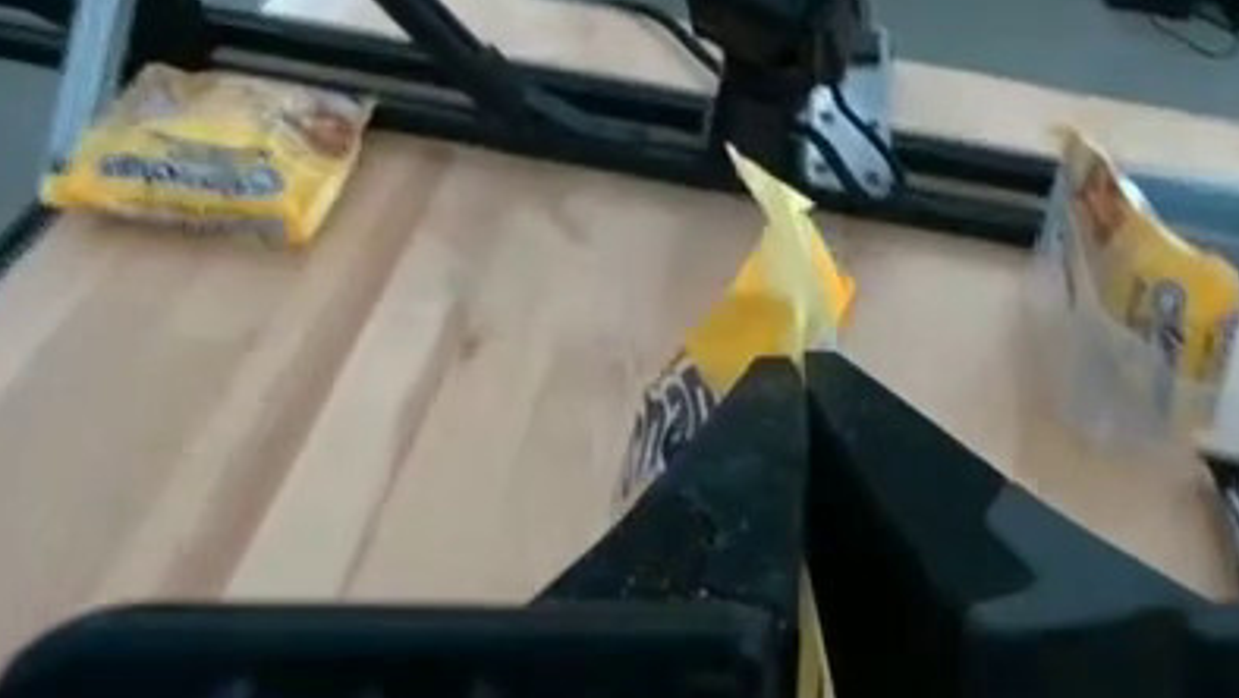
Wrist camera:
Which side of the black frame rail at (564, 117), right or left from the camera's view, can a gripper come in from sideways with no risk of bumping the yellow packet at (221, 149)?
right
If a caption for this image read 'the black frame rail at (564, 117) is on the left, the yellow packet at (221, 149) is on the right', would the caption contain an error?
yes
